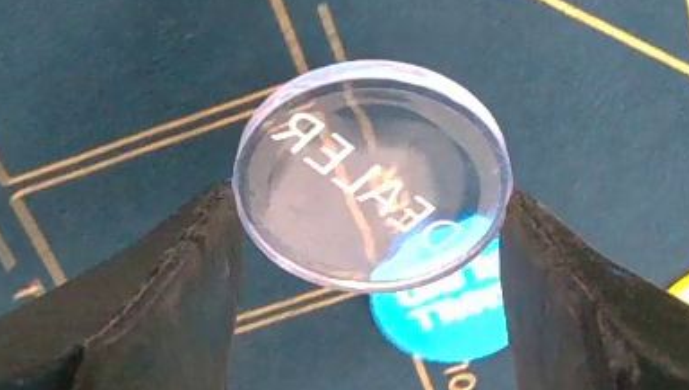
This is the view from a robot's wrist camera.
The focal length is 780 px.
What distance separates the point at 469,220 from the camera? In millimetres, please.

146 mm

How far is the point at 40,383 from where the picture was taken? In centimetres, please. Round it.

6 cm

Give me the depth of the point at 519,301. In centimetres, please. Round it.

13 cm

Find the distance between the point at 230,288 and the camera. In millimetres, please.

137 mm

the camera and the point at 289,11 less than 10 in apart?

Yes

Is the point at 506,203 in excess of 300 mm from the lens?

No

